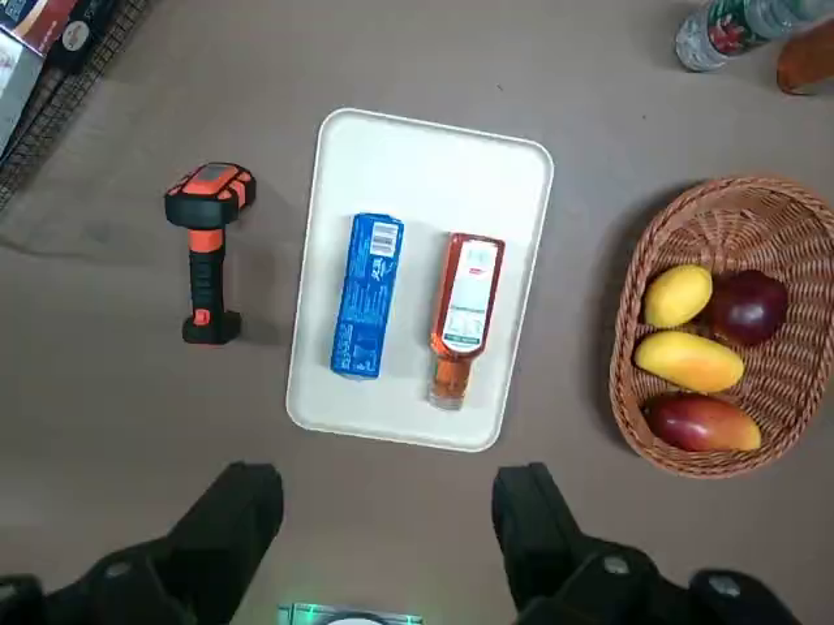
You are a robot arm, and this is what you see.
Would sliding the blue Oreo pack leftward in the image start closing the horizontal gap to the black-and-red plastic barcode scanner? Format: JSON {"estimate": "yes"}
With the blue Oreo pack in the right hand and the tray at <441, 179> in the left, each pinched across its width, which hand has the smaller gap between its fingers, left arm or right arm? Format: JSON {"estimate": "right arm"}
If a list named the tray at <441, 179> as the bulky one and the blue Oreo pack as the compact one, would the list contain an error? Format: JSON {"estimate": "no"}
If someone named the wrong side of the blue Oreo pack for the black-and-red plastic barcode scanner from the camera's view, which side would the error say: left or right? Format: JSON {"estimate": "right"}
